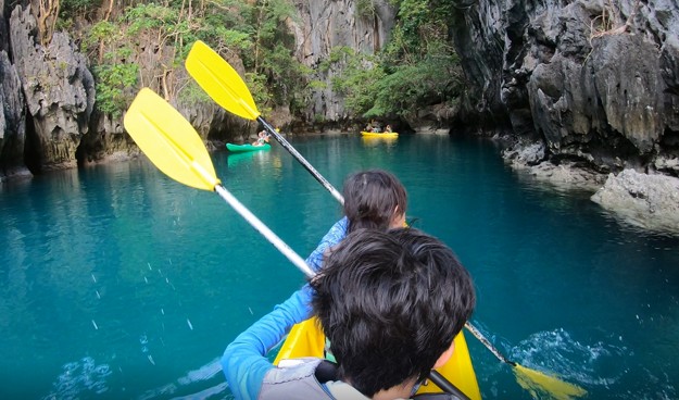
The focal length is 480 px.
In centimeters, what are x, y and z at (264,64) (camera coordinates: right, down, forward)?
(-381, -688, 2419)

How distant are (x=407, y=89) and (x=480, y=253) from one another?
64.9 feet

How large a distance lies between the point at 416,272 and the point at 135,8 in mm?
20134

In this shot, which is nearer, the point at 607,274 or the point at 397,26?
the point at 607,274

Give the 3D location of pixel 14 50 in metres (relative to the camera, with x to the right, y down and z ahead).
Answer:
(-8.45, -3.89, 12.38)

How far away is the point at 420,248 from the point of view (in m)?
0.96

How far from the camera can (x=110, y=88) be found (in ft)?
50.9

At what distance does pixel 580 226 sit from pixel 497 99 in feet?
35.5

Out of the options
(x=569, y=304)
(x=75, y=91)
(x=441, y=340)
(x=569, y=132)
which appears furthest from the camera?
(x=75, y=91)

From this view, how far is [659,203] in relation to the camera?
20.4 ft

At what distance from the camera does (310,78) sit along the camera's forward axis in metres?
28.7

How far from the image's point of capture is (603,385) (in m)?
2.90

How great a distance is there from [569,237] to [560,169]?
4.19 metres

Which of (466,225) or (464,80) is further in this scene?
(464,80)

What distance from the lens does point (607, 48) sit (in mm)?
7125

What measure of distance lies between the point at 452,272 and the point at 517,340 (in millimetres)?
2812

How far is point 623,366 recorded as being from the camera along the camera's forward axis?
3062 millimetres

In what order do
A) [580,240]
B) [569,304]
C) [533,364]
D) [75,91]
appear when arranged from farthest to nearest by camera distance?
[75,91] → [580,240] → [569,304] → [533,364]

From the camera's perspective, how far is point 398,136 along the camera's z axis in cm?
2327

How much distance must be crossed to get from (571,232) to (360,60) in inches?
962

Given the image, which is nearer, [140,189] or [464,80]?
[140,189]

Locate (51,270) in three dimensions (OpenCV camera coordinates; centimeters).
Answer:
(-316, 77, 522)

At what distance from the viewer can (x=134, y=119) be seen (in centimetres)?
290
